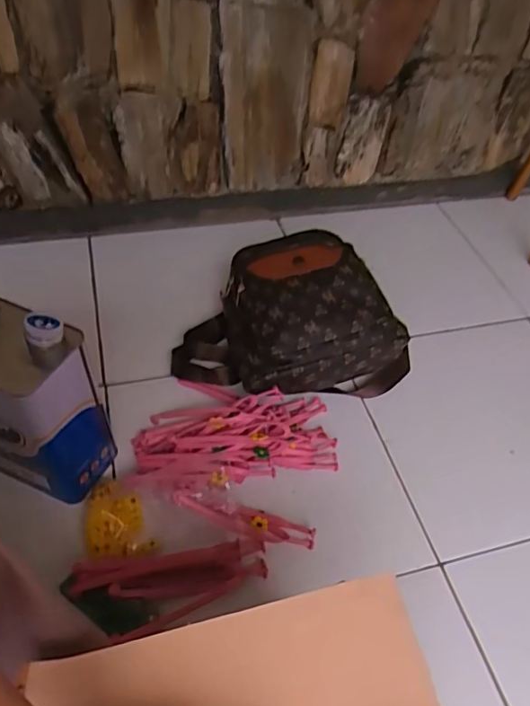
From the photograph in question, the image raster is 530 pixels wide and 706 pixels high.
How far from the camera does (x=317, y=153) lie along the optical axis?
41.51 inches

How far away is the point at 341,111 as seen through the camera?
1.007 metres

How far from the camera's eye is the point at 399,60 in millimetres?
965

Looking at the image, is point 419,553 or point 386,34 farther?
point 386,34

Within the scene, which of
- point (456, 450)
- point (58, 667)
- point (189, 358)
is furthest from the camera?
point (189, 358)

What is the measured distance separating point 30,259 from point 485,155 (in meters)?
0.973

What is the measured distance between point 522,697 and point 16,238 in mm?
1059

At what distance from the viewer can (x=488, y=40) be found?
98.8cm

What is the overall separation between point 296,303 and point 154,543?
1.251 ft

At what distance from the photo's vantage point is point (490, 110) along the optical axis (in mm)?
1086

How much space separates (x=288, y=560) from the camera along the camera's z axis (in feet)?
2.139

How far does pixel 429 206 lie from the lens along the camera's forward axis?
116.1cm

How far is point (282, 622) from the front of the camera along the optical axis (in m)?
0.385

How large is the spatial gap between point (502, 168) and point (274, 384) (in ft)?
2.702

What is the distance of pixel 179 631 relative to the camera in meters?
0.376

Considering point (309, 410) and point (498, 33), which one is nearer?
point (309, 410)

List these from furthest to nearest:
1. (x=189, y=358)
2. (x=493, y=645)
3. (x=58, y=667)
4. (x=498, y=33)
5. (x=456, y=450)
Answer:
(x=498, y=33) → (x=189, y=358) → (x=456, y=450) → (x=493, y=645) → (x=58, y=667)

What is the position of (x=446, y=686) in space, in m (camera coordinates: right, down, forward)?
(0.217, 0.398, 0.592)

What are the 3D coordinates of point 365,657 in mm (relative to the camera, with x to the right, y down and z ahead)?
(75, 229, 376)

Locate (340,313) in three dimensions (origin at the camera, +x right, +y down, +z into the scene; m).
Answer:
(0.110, -0.055, 0.751)

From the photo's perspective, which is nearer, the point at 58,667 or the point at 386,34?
the point at 58,667

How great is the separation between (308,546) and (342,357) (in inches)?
10.57

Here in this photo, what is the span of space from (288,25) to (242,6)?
8.9cm
